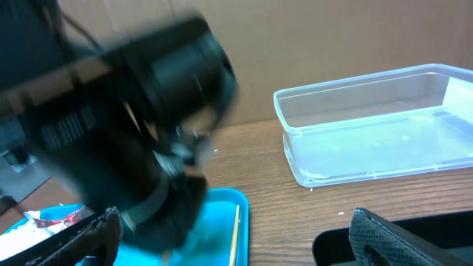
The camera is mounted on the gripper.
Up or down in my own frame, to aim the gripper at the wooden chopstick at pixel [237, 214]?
down
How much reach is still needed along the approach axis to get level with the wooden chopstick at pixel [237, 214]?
190 mm
